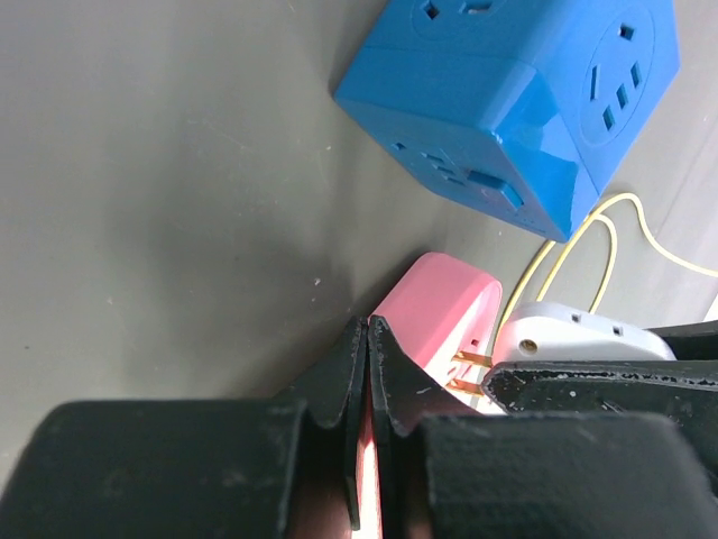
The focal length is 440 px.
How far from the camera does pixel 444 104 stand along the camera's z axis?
0.094m

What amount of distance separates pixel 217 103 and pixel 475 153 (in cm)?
6.4

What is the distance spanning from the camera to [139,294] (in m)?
0.115

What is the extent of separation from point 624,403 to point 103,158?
152mm

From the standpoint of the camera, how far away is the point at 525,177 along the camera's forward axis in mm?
96

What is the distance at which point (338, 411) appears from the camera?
7.2cm

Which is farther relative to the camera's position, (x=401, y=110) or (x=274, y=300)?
(x=274, y=300)

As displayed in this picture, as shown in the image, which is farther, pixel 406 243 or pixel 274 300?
pixel 406 243

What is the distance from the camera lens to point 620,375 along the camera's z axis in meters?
0.126

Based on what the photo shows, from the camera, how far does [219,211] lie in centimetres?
11.9

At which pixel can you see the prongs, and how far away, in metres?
(467, 387), 0.169 metres

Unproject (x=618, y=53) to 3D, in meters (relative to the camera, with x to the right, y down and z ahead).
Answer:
(0.057, -0.049, 0.098)

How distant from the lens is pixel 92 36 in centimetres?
8.8

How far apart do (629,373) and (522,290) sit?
0.381 ft

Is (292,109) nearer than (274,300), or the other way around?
(292,109)

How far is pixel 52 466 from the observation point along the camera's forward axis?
3.1cm

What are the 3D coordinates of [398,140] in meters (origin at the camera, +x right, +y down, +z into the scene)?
(0.010, -0.037, 0.125)

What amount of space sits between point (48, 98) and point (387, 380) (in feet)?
0.293
